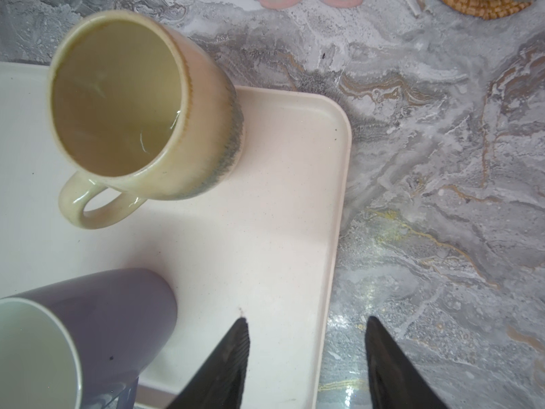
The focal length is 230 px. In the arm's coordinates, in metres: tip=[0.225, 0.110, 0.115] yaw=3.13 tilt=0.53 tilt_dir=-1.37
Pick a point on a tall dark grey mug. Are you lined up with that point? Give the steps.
Tall dark grey mug: pixel (68, 339)
Spot straight below the gripper: (317, 268)
Error right in the image ≈ -0.131 m
Error up in the image ≈ -0.019 m
Image right, in the arm's axes = (cos(yaw), sin(yaw)) = (cos(3.13), sin(3.13)) = (-1.000, 0.012)
Image up, in the arm's axes = (-sin(yaw), cos(yaw)) = (-0.012, -1.000)
Move = error right × image right + error up × image up = -0.131 × (-1.000, 0.012) + (-0.019) × (-0.012, -1.000) = (0.131, 0.017) m
New position = tip + move = (0.225, 0.110) + (0.131, 0.017) = (0.356, 0.127) m
Length of the move = √(0.131² + 0.017²) = 0.132 m
Lined up (within 0.02 m)? 0.132 ≥ 0.02, so no
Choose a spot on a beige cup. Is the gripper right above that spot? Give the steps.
Beige cup: pixel (145, 112)
Spot straight below the gripper: (317, 268)
Error right in the image ≈ -0.127 m
Error up in the image ≈ 0.117 m
Image right, in the arm's axes = (cos(yaw), sin(yaw)) = (cos(3.13), sin(3.13)) = (-1.000, 0.012)
Image up, in the arm's axes = (-sin(yaw), cos(yaw)) = (-0.012, -1.000)
Move = error right × image right + error up × image up = -0.127 × (-1.000, 0.012) + 0.117 × (-0.012, -1.000) = (0.126, -0.119) m
New position = tip + move = (0.225, 0.110) + (0.126, -0.119) = (0.351, -0.009) m
Length of the move = √(0.126² + (-0.119)²) = 0.173 m
Lined up (within 0.02 m)? 0.173 ≥ 0.02, so no
